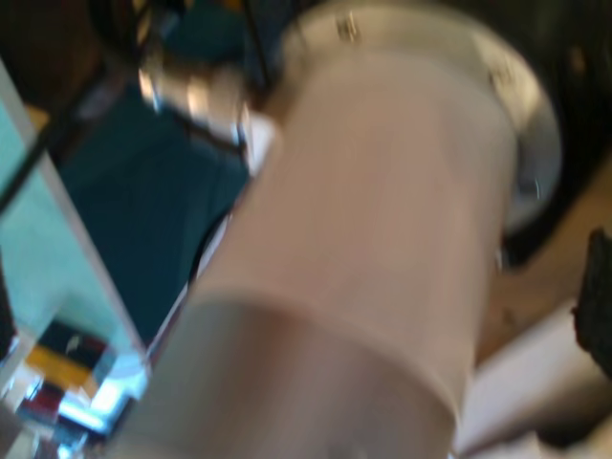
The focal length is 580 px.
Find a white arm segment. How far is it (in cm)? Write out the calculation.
Location: (382, 220)
Opposite edges: (225, 235), (473, 362)
Span in pixels = sqrt((473 - 225)^2 + (362 - 235)^2) = 279 px
Actual span ≈ 8.0 cm
Distance = focal length * actual span / span in pixels = 580 * 8.0 / 279 = 16.6 cm
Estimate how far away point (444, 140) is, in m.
0.180
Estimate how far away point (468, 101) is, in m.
0.191
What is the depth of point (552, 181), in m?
0.225
